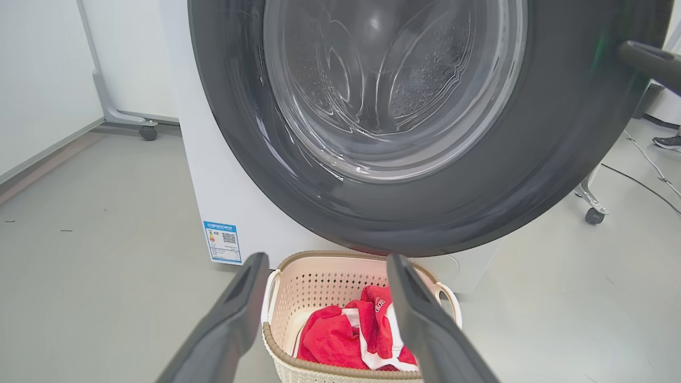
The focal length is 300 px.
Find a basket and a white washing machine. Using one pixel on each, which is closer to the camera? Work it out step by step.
Basket: at (321, 278), depth ≈ 58.4 cm
White washing machine: at (396, 122), depth ≈ 46.5 cm
Depths: 46.5 < 58.4
Closer: white washing machine
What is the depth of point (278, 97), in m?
0.451
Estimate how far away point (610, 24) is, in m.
0.221
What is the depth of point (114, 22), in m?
0.950
